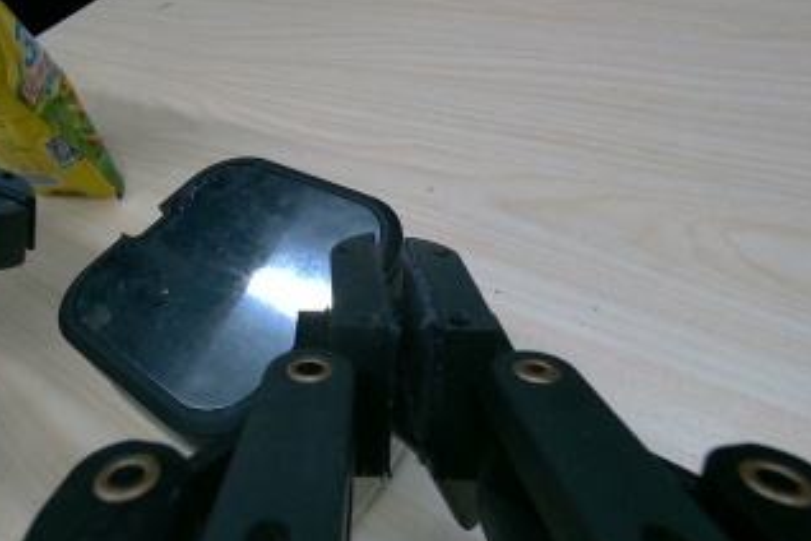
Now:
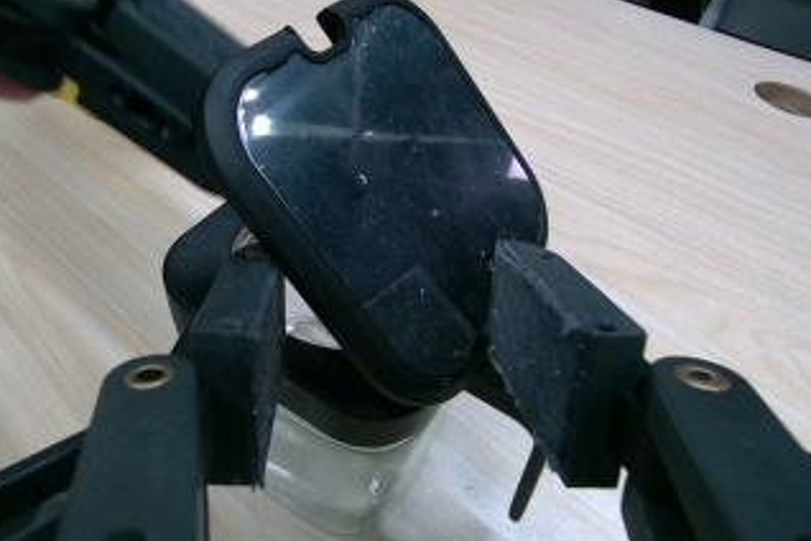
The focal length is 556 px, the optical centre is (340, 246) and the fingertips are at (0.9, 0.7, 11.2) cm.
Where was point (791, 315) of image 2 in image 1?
[731, 196]
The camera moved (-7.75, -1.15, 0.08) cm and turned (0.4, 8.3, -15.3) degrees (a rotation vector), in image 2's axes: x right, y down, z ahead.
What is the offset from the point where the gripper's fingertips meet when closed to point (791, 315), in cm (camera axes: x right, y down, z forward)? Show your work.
In image 1: (731, 196)
Lens distortion: small
Corrected for the turn = (731, 196) rotated by (-0.4, -8.3, 15.3) degrees = (621, 290)
Parallax in x = 621 - 791 = -170 px
Pixels from centre = 621 - 340 = 281 px
Depth = (focal length * move right - pixels from centre * move ahead) / parallax = (556 * (-7.75) - 281 * 0.08) / (-170) = (-4309 - 22.48) / (-170) = -4331.48 / (-170) = 25.5 cm
Right of the camera: about 20.9 cm
Down from the camera: about 3.2 cm
Offset = (right, down, depth) - fingertips = (20.9, 3.2, 25.5) - (0.9, 0.7, 11.2) = (20.0, 2.5, 14.3) cm
Between the fingers? no
